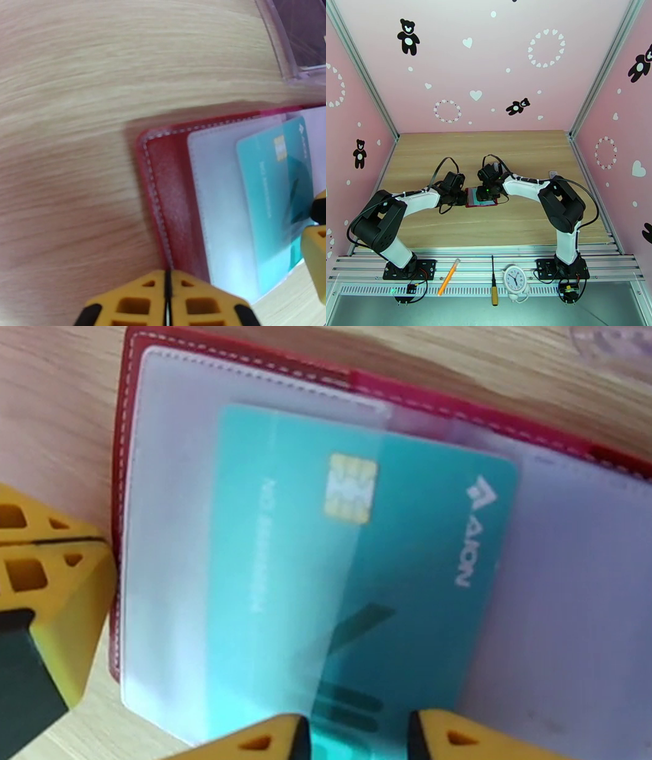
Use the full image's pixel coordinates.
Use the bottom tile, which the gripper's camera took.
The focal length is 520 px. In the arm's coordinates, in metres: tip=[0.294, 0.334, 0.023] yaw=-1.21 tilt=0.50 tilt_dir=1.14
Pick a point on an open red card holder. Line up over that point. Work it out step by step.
Open red card holder: at (152, 355)
Going straight down, the gripper lands at: (373, 719)
Offset right in the image ≈ -0.052 m
Offset up in the image ≈ 0.073 m
Image right, in the arm's axes = (cos(yaw), sin(yaw)) = (cos(-1.21), sin(-1.21)) = (0.353, -0.936)
Image up, in the arm's axes = (-sin(yaw), cos(yaw)) = (0.936, 0.353)
Move = offset right × image right + offset up × image up = -0.052 × (0.353, -0.936) + 0.073 × (0.936, 0.353) = (0.050, 0.074) m
New position = tip + move = (0.294, 0.334) + (0.050, 0.074) = (0.344, 0.408) m
Distance to move = √(0.050² + 0.074²) = 0.089 m
Already lined up (within 0.02 m)? 0.089 ≥ 0.02, so no
